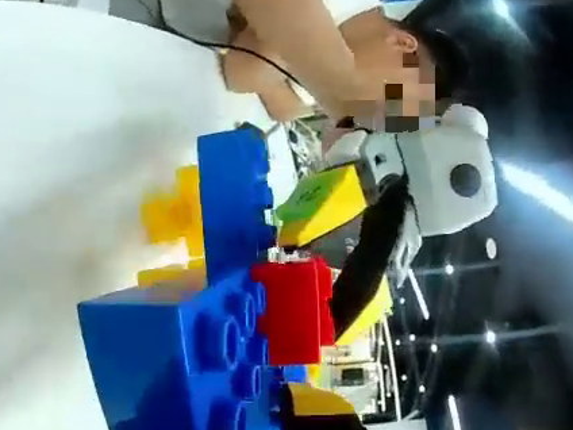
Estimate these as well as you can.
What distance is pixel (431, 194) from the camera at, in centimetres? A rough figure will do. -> Approximately 16 cm
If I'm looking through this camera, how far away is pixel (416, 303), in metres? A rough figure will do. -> Approximately 4.52 m
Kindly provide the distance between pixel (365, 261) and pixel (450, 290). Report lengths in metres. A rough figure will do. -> Approximately 4.37 m
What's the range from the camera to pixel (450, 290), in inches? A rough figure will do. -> Approximately 143 in
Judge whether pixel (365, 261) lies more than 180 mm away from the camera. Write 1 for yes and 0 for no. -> 0
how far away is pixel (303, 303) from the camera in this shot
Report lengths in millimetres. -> Approximately 86 mm
